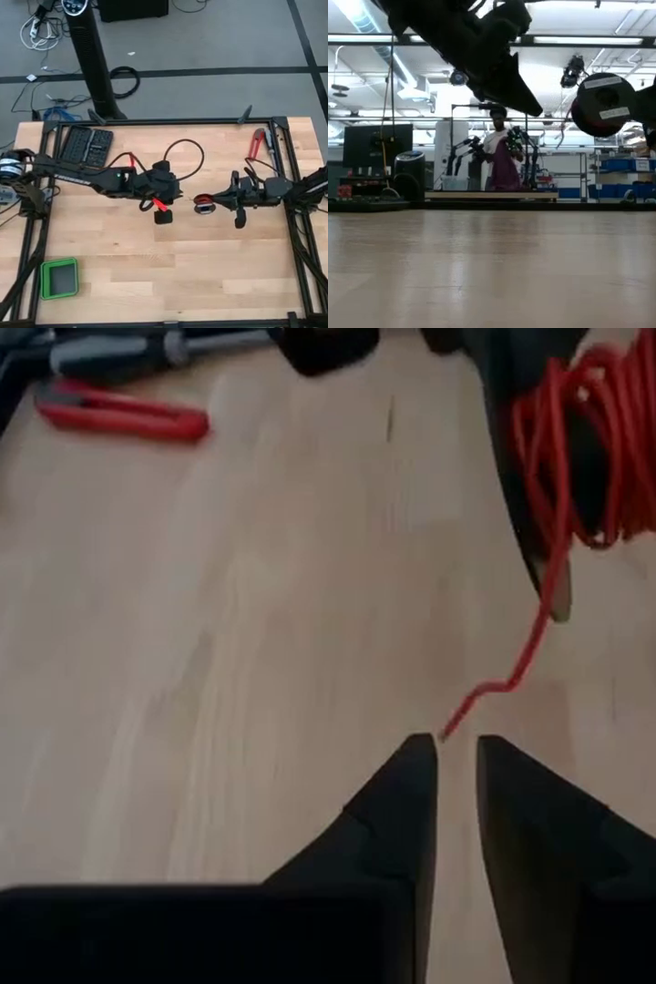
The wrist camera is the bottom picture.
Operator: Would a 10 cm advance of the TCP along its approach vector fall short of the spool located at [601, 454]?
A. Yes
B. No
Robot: B. No
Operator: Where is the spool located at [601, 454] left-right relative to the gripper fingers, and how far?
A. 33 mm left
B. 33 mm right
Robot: B. 33 mm right
